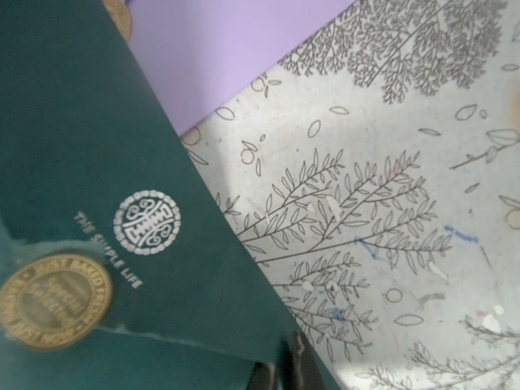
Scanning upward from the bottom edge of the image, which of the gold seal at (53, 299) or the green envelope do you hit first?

the gold seal

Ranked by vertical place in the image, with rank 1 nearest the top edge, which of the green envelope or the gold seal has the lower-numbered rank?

the green envelope

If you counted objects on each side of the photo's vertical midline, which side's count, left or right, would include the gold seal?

left

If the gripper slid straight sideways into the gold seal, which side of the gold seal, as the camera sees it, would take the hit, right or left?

right

